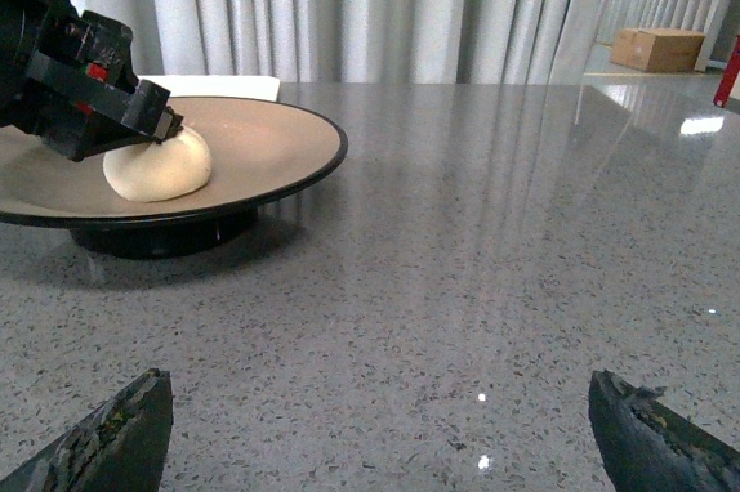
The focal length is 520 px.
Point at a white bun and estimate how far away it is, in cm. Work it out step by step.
Position in the image: (145, 173)
Edge pixels: (110, 184), (209, 152)
Span in the image = √((209 − 110)² + (184 − 152)²) = 104 px
Real span ≈ 5.8 cm
Distance = focal length × real span / span in the image = 520 × 5.8 / 104 = 29.0 cm
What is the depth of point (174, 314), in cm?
23.2
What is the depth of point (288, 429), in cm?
17.5
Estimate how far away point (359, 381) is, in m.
0.195
